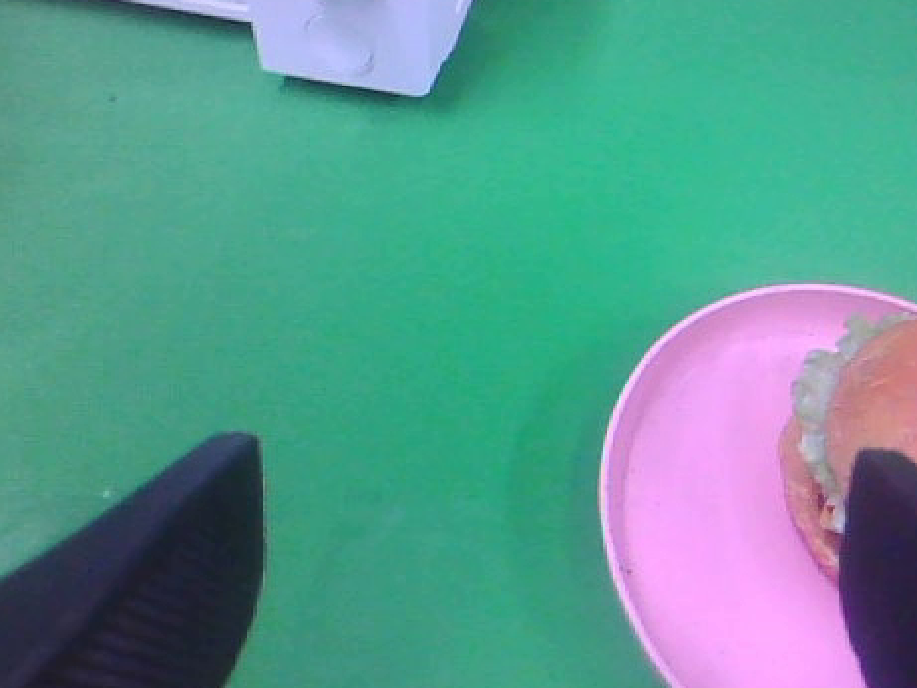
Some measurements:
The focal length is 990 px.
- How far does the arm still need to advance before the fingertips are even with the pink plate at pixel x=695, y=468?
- 9.8 in in the pointing direction.
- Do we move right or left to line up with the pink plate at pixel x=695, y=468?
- Right, judging by the image.
